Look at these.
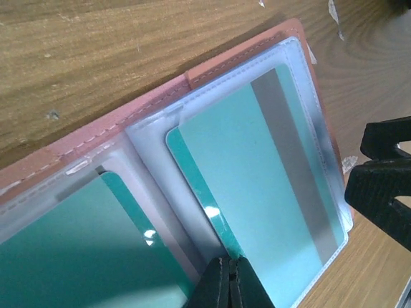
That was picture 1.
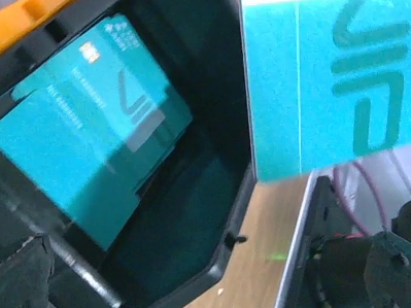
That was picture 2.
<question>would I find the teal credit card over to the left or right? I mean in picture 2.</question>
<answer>right</answer>
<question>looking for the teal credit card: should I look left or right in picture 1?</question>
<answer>left</answer>
